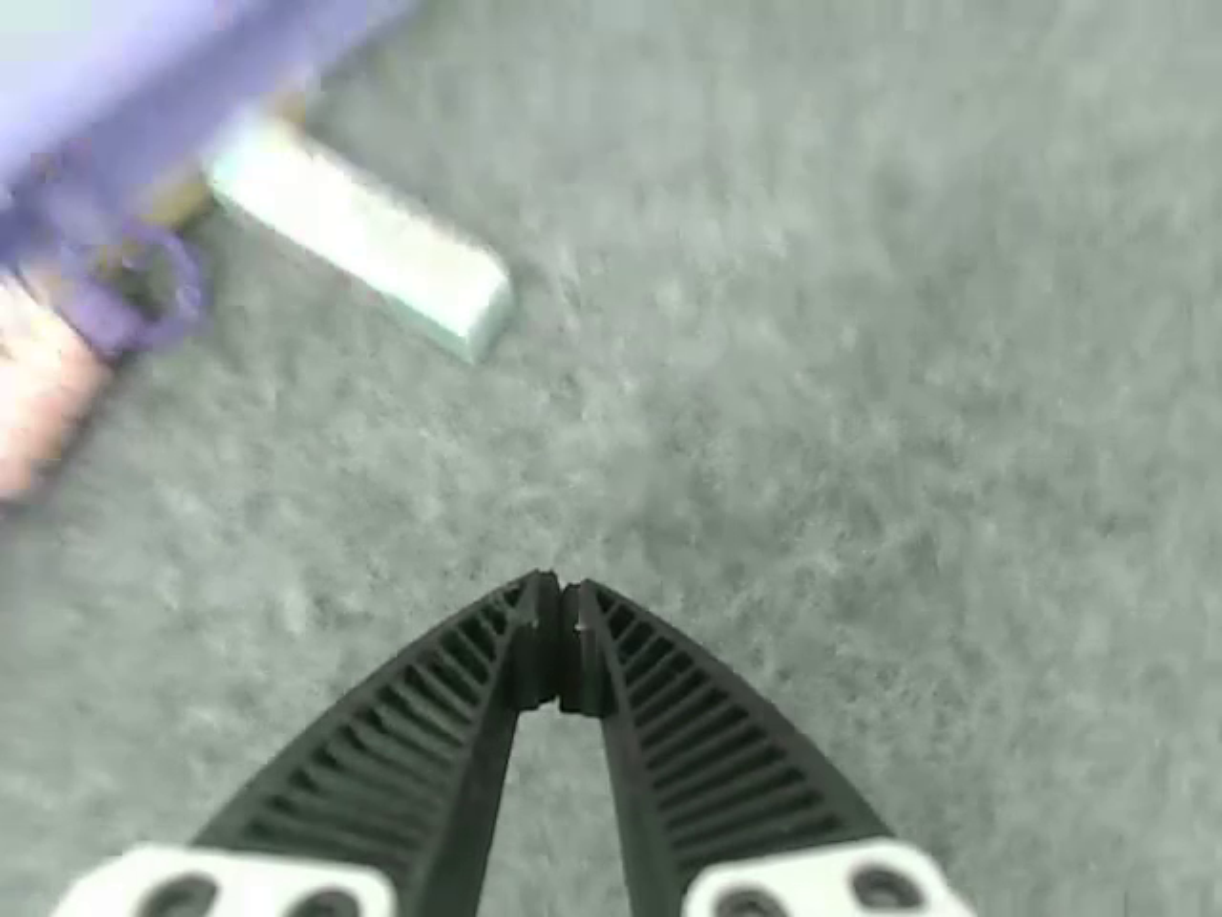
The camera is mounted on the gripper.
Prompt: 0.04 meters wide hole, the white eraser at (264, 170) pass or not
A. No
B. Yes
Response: B

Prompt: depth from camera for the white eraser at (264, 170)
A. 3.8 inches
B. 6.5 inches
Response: B

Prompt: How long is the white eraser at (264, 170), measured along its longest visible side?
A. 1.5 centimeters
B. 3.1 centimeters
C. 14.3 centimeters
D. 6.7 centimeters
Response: D

